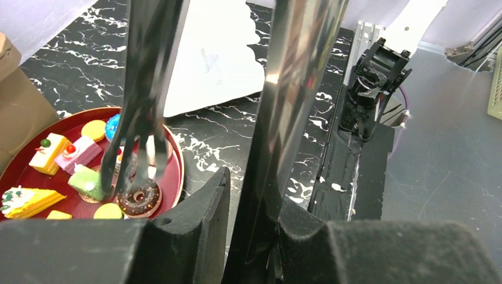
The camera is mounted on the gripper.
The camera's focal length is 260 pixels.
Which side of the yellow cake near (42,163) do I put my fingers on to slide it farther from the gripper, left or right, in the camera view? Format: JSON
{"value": "right"}
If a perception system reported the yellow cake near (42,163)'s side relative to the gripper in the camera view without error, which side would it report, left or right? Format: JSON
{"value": "left"}
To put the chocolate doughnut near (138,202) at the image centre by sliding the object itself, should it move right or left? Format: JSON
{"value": "right"}
